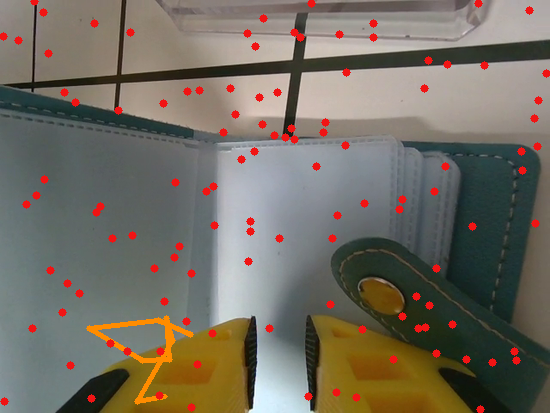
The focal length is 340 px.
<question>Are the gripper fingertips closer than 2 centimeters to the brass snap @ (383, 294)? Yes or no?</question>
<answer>No.</answer>
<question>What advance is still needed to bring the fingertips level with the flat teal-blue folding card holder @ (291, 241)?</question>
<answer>1.4 centimeters.</answer>
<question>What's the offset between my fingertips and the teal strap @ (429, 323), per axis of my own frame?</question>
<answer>Right by 2.8 centimeters; up by 2.4 centimeters; back by 1.9 centimeters.</answer>
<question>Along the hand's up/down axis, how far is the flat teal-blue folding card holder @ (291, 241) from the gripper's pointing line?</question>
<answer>Up by 2.2 centimeters.</answer>
